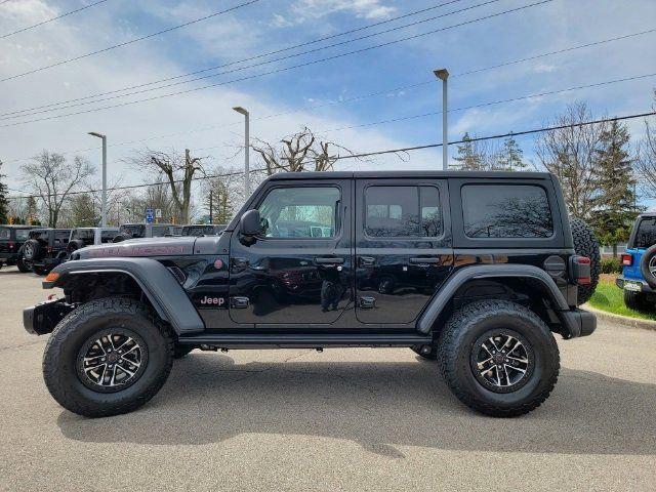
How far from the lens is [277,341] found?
3781 millimetres

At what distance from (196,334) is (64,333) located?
39.4 inches

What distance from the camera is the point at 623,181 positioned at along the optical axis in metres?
23.3

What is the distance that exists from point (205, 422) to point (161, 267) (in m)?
1.28

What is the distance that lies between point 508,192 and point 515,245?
48 cm

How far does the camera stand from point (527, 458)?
298 cm

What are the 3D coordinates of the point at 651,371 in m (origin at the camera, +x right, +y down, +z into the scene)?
(3.43, 1.33, 4.88)

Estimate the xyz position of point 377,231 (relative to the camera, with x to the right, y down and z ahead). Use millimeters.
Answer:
(423, -127, 3920)

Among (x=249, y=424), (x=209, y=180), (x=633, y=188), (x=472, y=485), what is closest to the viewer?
(x=472, y=485)

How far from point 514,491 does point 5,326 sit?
7935 millimetres

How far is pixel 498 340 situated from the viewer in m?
3.76

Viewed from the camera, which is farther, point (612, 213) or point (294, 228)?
point (612, 213)

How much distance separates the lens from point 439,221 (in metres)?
3.94

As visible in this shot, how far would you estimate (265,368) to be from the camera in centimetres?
500

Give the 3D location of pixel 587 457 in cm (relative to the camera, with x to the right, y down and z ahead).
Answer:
(169, 137, 299)

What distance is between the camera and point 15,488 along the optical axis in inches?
103

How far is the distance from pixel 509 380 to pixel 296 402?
5.82 feet

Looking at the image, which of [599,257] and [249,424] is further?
[599,257]

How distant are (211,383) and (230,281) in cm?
127

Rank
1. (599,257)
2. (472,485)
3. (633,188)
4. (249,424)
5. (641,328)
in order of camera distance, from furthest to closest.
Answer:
1. (633,188)
2. (641,328)
3. (599,257)
4. (249,424)
5. (472,485)

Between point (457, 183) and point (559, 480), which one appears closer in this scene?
point (559, 480)

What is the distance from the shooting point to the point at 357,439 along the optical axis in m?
3.24

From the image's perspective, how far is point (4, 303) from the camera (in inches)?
399
